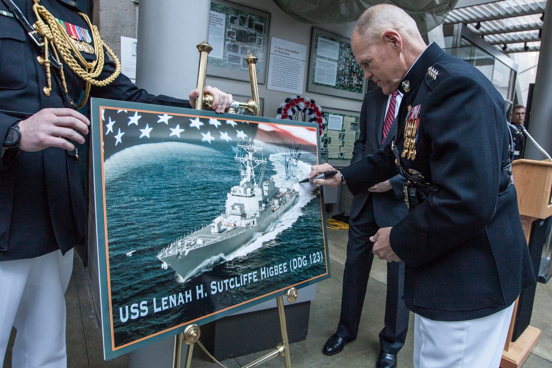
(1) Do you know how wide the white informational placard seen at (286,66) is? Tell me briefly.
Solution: Probably around 1.0 feet.
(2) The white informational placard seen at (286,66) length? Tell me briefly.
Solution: I'd guess 1.5 feet.
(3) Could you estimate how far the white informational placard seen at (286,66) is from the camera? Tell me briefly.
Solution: Roughly 13.1 feet from the viewpoint.
